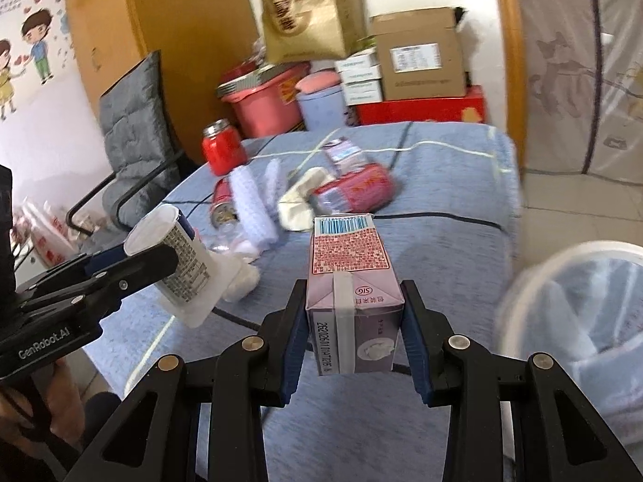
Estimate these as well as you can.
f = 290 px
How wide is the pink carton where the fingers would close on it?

0.036m

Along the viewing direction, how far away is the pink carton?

0.102m

